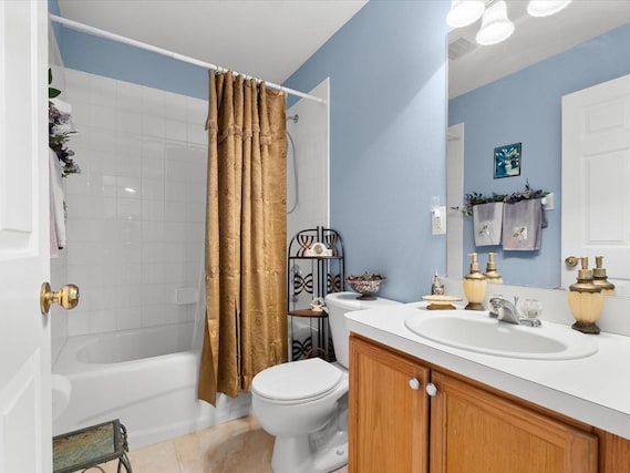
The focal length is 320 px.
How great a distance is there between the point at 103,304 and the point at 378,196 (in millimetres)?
2048

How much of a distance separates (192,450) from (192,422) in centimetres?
17

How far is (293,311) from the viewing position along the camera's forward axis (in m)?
2.08

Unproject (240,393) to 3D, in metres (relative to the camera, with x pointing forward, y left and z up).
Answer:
(2.00, 0.46, -0.98)

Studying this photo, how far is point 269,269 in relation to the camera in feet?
6.66

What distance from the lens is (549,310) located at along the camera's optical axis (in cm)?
106

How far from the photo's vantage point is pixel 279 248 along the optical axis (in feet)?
6.78

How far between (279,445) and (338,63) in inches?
86.7

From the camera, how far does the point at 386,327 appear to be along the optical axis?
1.00 metres

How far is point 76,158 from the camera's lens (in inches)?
87.3

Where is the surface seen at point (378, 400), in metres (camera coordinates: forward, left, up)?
(1.00, -0.20, -0.51)

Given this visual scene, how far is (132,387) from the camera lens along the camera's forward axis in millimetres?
1696

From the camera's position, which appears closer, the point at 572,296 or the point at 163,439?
the point at 572,296

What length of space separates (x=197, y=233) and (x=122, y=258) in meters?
0.57

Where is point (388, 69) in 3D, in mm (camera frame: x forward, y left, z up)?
(1710, -390, 888)

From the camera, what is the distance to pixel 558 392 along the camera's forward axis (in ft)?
1.93

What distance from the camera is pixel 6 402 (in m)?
0.43

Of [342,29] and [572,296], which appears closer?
[572,296]

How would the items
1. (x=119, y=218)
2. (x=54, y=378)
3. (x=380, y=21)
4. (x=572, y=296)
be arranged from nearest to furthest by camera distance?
(x=572, y=296) → (x=54, y=378) → (x=380, y=21) → (x=119, y=218)

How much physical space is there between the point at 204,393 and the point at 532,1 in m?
2.32

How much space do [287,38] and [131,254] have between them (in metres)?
1.91

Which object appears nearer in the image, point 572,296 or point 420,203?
point 572,296

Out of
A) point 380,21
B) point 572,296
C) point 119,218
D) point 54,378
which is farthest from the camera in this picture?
point 119,218
